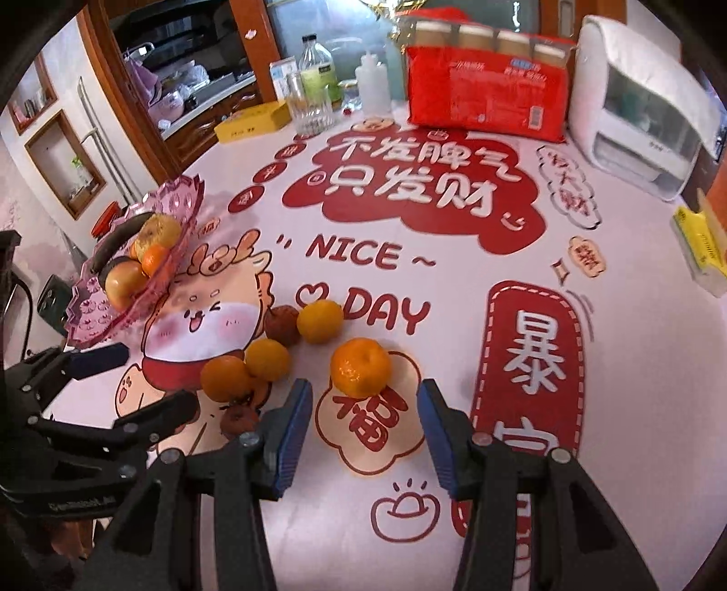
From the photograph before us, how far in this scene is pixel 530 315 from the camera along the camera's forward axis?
0.668 feet

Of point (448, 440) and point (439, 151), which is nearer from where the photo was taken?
point (448, 440)

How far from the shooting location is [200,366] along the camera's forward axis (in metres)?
0.224

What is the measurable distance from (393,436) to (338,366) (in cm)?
6.2

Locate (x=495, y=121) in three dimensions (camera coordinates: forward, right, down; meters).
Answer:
(0.342, 0.217, -0.317)

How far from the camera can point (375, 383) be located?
0.167 meters

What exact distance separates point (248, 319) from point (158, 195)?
0.295 meters

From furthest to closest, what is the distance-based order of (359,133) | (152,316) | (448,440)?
1. (359,133)
2. (152,316)
3. (448,440)

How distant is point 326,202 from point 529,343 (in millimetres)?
263

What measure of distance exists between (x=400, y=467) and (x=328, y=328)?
0.111 meters

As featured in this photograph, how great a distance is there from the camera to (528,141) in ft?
1.154

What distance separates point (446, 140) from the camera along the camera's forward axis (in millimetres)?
364

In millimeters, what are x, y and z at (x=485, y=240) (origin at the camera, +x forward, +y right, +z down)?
(249, 119, -72)

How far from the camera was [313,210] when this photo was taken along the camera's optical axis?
0.307 meters

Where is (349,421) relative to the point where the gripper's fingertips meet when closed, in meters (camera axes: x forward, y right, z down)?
(0.056, -0.012, 0.040)

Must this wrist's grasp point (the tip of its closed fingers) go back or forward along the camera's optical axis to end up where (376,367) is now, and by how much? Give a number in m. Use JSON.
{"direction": "forward", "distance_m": 0.038}

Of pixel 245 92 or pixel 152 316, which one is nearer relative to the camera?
pixel 152 316

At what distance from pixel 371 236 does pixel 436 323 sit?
4.45 inches

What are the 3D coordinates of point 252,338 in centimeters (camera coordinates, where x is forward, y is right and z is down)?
(23.1, -9.9, 2.2)

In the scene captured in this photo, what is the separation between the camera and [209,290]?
0.883 feet

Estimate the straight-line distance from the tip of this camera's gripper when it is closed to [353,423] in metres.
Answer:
0.070

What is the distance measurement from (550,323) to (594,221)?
18.6 centimetres

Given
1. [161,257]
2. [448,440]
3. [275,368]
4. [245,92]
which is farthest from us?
[245,92]

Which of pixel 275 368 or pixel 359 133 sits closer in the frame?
pixel 275 368

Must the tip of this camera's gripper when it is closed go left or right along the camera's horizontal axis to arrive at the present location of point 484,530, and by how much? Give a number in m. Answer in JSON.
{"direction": "right", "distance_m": 0.026}

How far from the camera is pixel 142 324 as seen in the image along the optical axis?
0.867 feet

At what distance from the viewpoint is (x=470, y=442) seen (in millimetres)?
75
